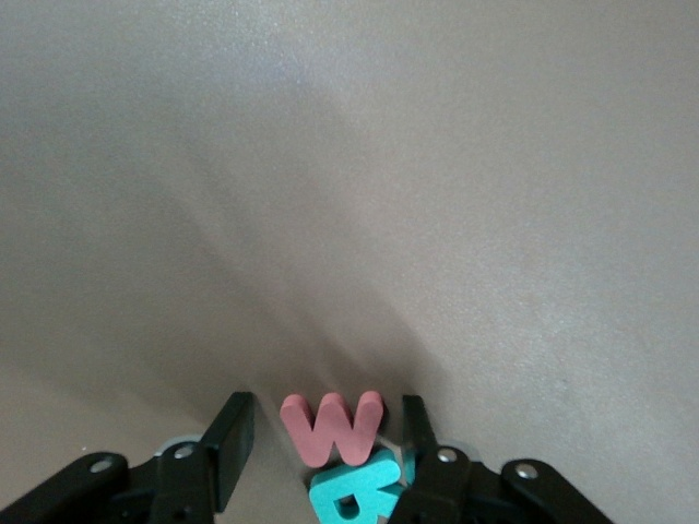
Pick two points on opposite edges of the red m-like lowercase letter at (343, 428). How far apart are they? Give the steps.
Physical span: about 3.2 cm
Opposite edges: (287, 432), (379, 427)
Span in the image = sqrt((379 - 287)^2 + (432 - 427)^2) = 92 px
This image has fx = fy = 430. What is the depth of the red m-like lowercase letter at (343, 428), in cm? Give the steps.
Depth = focal length * physical span / span in the image = 430 * 3.2 / 92 = 15.0 cm
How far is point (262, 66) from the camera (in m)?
0.14
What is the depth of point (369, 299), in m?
0.15
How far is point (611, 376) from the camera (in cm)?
14.9
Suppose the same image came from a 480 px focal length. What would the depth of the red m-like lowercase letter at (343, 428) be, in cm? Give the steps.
Depth = focal length * physical span / span in the image = 480 * 3.2 / 92 = 16.7 cm
